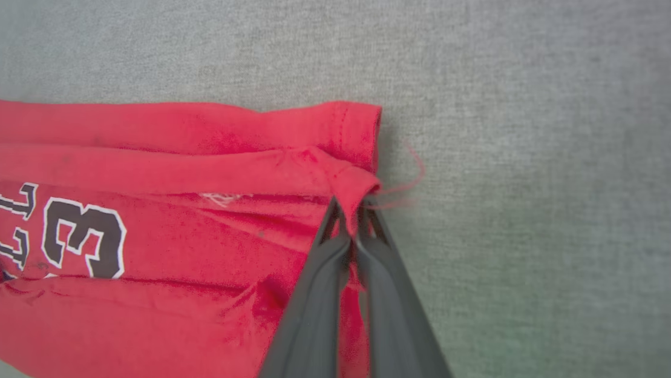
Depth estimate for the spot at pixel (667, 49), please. 3.7 in
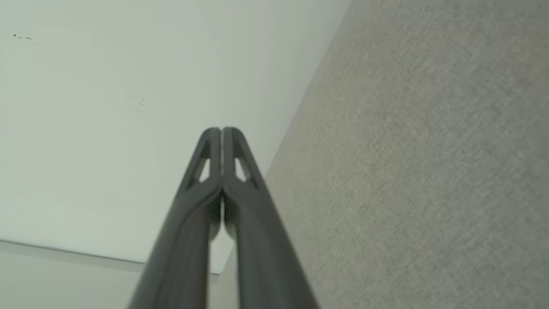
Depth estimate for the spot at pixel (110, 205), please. 34.8 in
